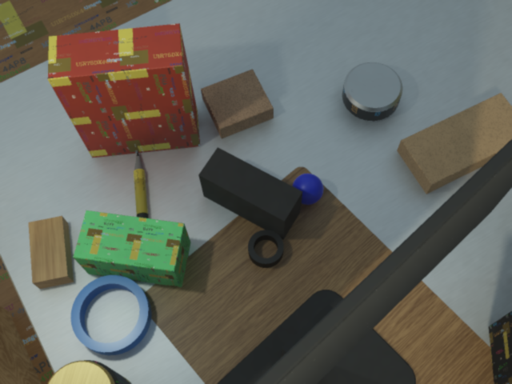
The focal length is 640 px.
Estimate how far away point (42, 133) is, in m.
0.943
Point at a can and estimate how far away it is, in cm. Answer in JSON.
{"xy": [372, 91], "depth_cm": 91.8}
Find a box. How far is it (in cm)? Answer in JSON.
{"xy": [133, 248], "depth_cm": 78.8}
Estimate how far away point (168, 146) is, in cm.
91.8
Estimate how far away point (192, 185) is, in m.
0.903
